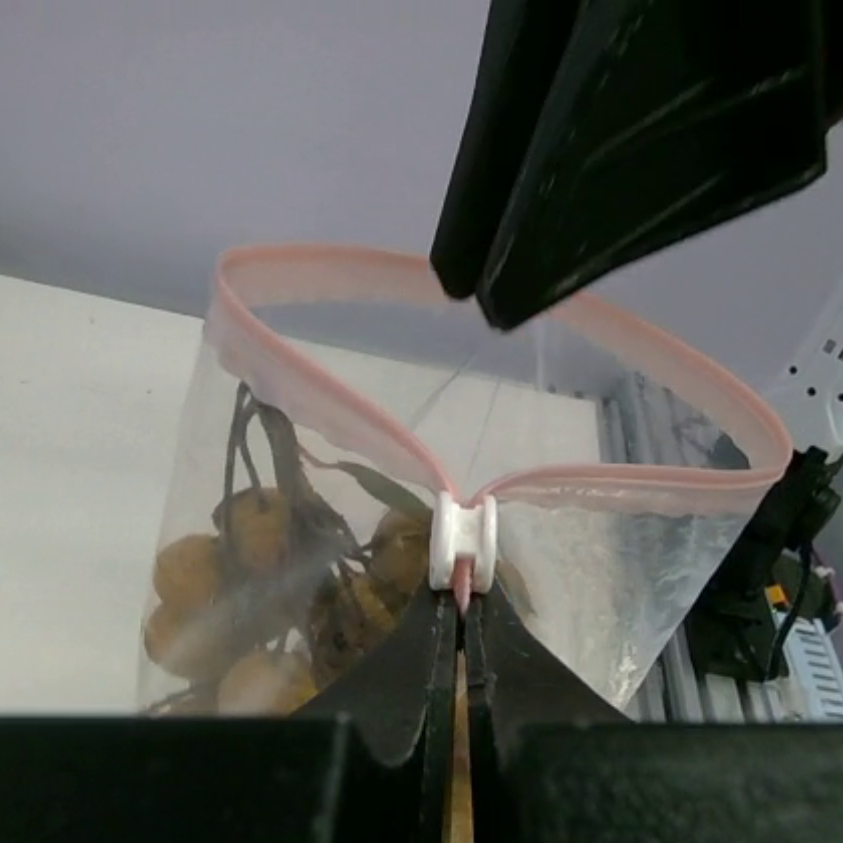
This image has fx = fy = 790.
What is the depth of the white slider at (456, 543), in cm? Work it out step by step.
Physical span ≈ 1.0 cm
Edge pixels: (432, 542), (497, 545)
Apparent span = sqrt((497 - 432)^2 + (545 - 542)^2) = 65 px
Depth = focal length * physical span / apparent span = 790 * 1.0 / 65 = 12.2 cm
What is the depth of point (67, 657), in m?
0.45
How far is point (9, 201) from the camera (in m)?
0.79
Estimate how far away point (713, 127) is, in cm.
16.0
